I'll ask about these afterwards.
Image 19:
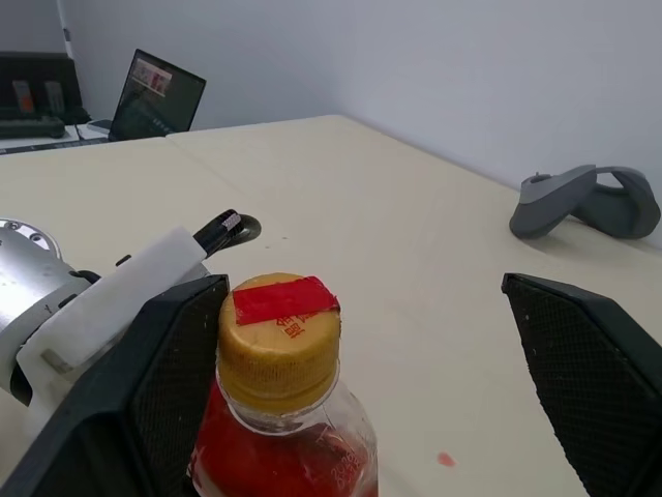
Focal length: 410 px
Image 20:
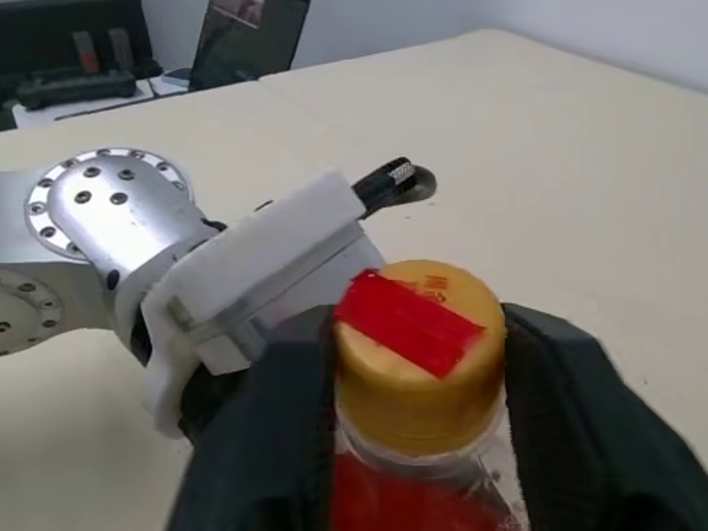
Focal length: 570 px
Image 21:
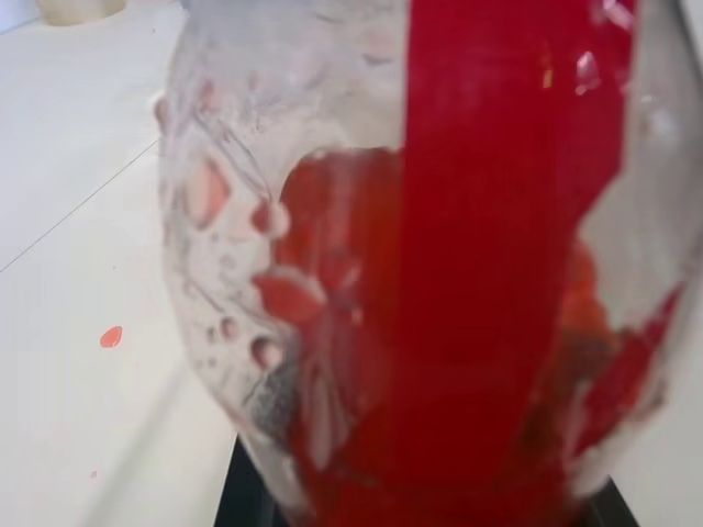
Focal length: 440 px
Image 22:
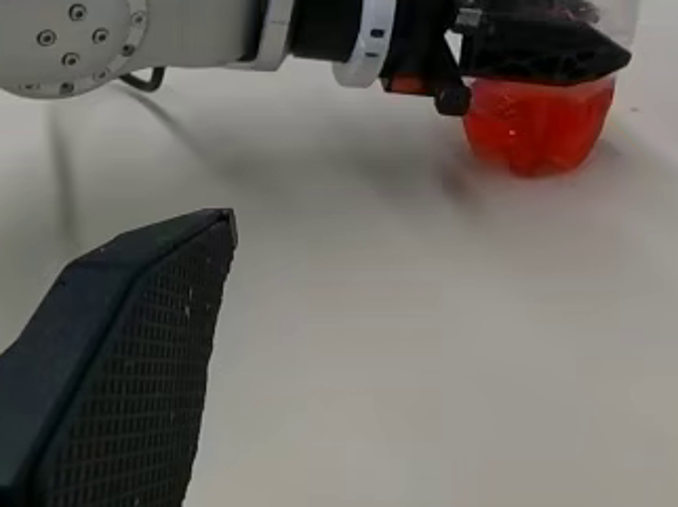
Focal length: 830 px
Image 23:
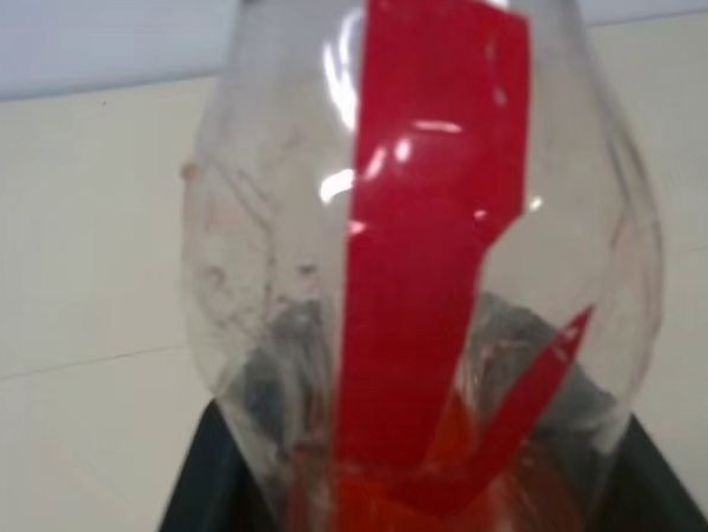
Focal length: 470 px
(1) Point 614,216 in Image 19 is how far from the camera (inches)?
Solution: roughly 20.3 inches
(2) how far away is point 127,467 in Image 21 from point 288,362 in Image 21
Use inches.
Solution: roughly 2.7 inches
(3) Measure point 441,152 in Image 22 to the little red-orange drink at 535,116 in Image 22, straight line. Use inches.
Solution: roughly 1.9 inches
